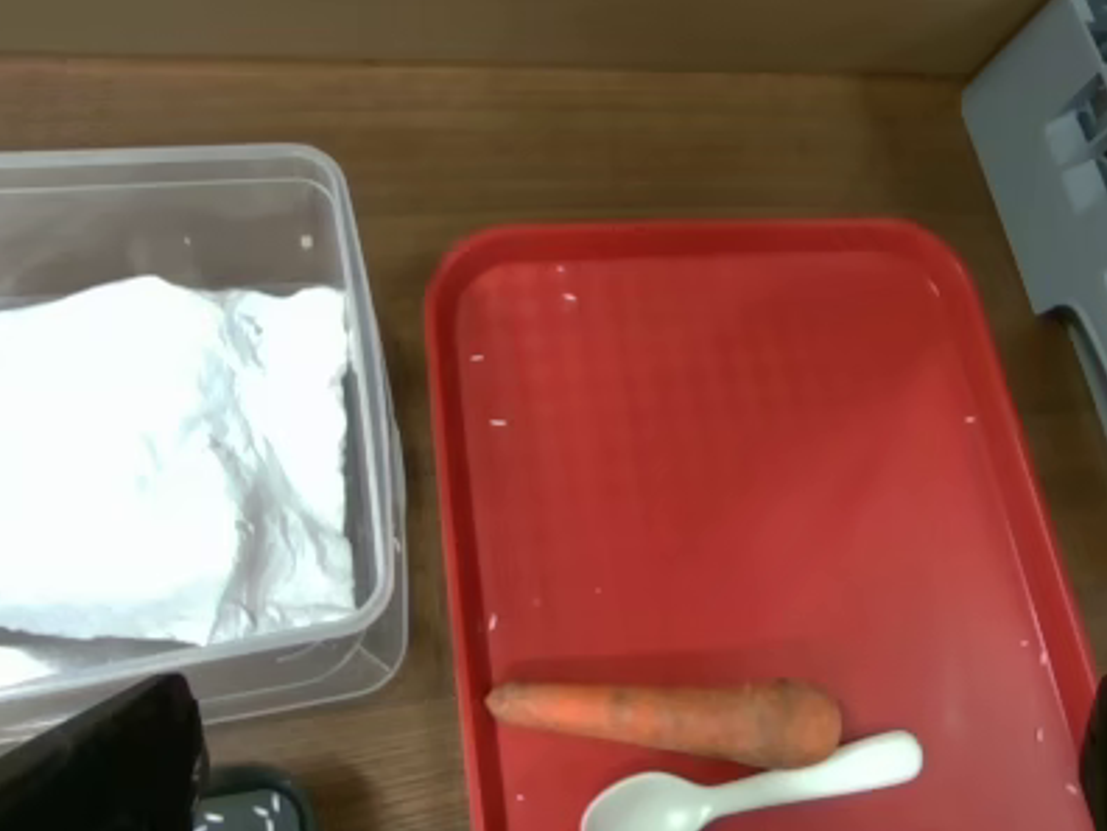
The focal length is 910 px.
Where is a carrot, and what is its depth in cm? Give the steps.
Pixel: (756, 723)
Opposite edges: (510, 724), (840, 724)
Size in pixels = 840 − 510 = 330 px
Real size ≈ 13.8 cm
Depth = focal length × real size / size in pixels = 910 × 13.8 / 330 = 38.1 cm
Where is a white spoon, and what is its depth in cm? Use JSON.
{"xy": [652, 812], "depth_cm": 37.0}
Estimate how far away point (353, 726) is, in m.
0.369
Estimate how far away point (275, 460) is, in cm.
36.8
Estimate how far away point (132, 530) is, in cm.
32.2
